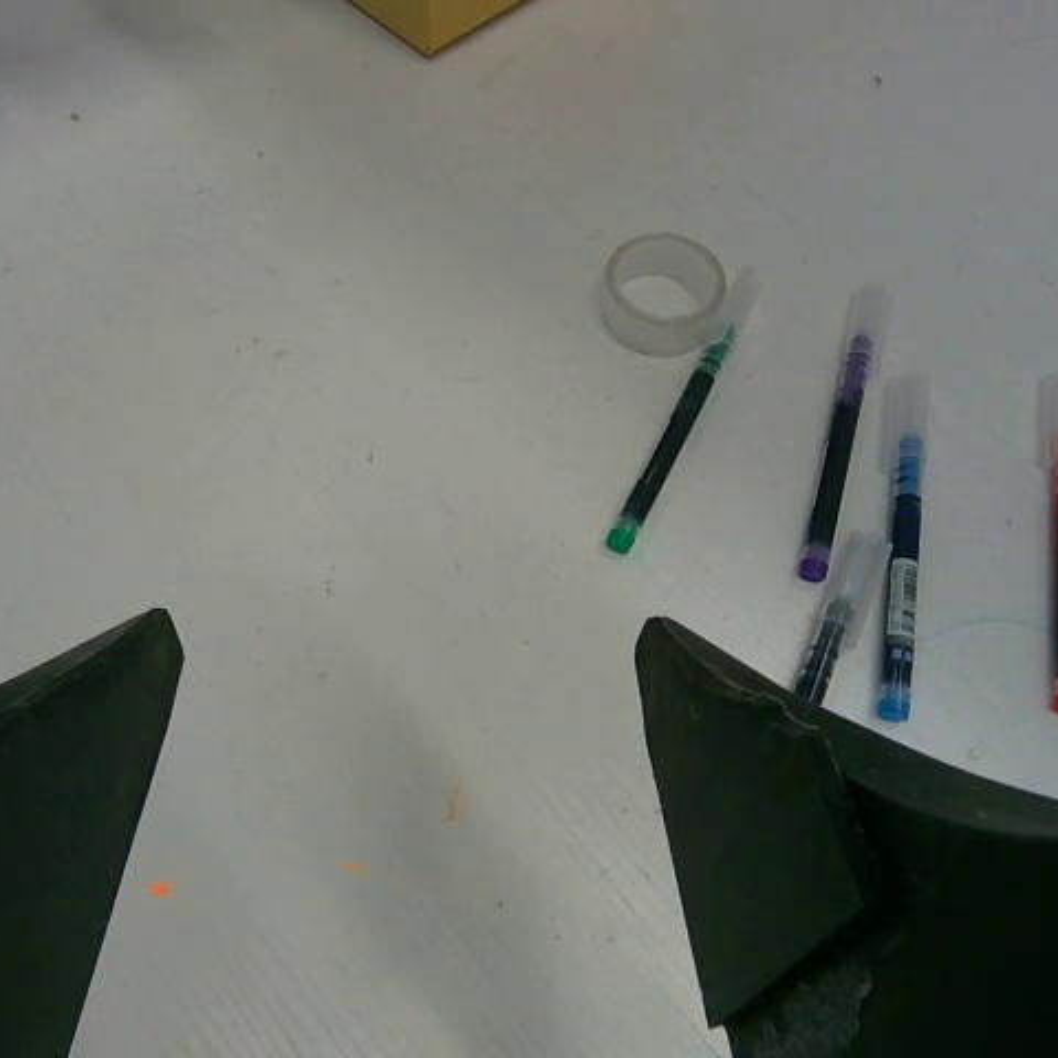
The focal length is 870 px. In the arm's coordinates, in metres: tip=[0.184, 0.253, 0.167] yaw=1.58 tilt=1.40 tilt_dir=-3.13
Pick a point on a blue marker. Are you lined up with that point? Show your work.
Blue marker: pixel (909, 395)
Where the gripper would land, going straight down: (444, 820)
Offset right in the picture ≈ 0.186 m
Offset up in the picture ≈ 0.161 m
Picture right, in the arm's axes = (cos(yaw), sin(yaw)) = (cos(1.58), sin(1.58)) = (-0.009, 1.000)
Picture up, in the arm's axes = (-sin(yaw), cos(yaw)) = (-1.000, -0.009)
Move = offset right * picture right + offset up * picture up = 0.186 * (-0.009, 1.000) + 0.161 * (-1.000, -0.009) = (-0.163, 0.185) m
Goal = tip + move = (0.184, 0.253) + (-0.163, 0.185) = (0.021, 0.438) m
Distance to move = sqrt((-0.163)^2 + 0.185^2) = 0.247 m
Lined up (within 0.02 m)? 0.247 >= 0.02, so no
